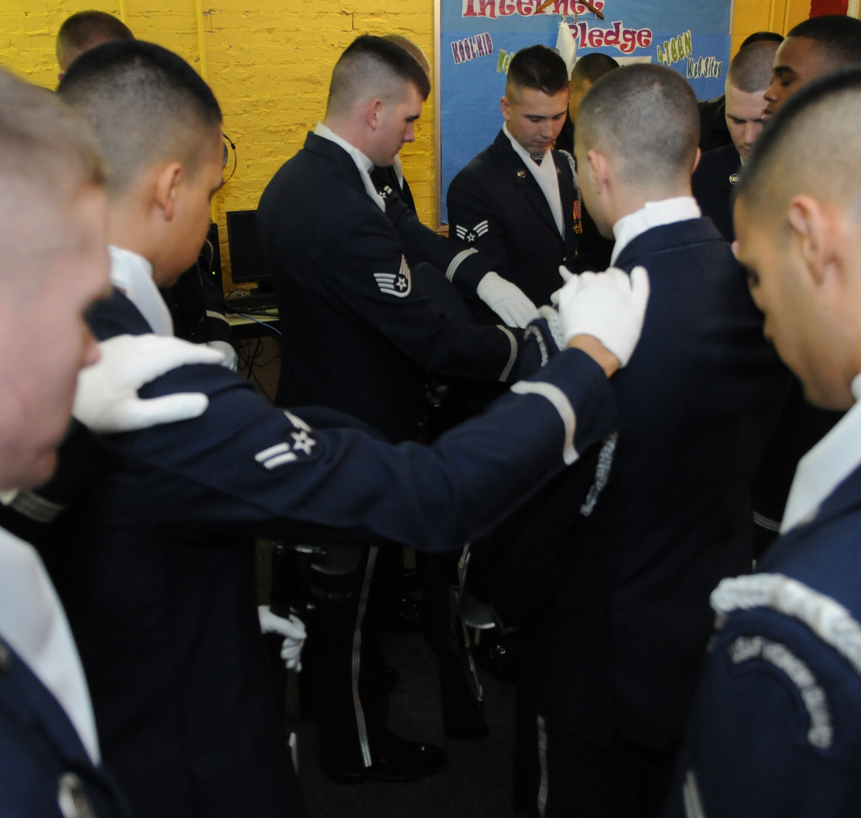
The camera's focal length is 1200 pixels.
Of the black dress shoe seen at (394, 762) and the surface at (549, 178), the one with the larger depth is the surface at (549, 178).
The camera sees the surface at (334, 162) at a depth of 2.7 meters.
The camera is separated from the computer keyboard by 4.3 meters.
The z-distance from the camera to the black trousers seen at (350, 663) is 2.6 meters.
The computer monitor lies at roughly 4.4 meters from the camera.
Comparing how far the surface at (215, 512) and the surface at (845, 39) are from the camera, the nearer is the surface at (215, 512).
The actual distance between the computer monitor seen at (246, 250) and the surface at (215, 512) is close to 2.8 meters.
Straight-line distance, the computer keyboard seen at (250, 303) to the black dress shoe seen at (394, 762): 2.1 meters.
